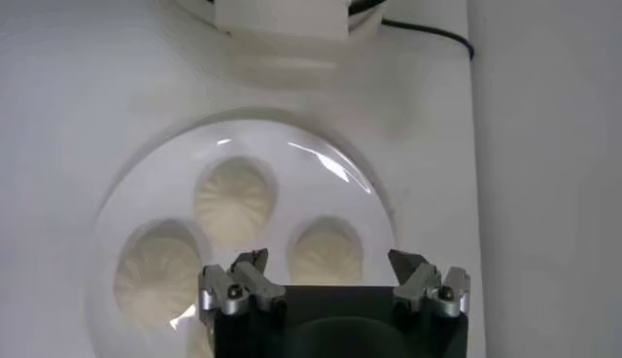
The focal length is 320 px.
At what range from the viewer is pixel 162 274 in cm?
28.6

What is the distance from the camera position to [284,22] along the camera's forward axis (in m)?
0.192

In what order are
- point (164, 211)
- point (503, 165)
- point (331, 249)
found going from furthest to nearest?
1. point (503, 165)
2. point (331, 249)
3. point (164, 211)

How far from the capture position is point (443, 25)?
44.1cm

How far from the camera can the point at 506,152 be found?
0.405m

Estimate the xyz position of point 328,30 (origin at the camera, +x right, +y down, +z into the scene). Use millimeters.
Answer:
(9, -94, 198)

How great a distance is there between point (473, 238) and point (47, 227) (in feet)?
1.555

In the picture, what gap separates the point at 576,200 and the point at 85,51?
0.537 meters

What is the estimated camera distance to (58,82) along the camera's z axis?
0.337m

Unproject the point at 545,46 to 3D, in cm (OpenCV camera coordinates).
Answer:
(25.7, -15.2, 35.5)

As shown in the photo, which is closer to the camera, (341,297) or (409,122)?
(341,297)

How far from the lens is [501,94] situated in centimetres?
41.6

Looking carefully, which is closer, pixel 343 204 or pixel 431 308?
pixel 431 308

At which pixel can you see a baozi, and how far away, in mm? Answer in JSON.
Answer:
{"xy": [327, 255], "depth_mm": 359}

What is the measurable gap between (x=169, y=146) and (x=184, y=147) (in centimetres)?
1.4

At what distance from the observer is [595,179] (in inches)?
11.95

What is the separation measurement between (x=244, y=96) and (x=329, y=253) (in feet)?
0.670

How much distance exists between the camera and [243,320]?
0.450 ft
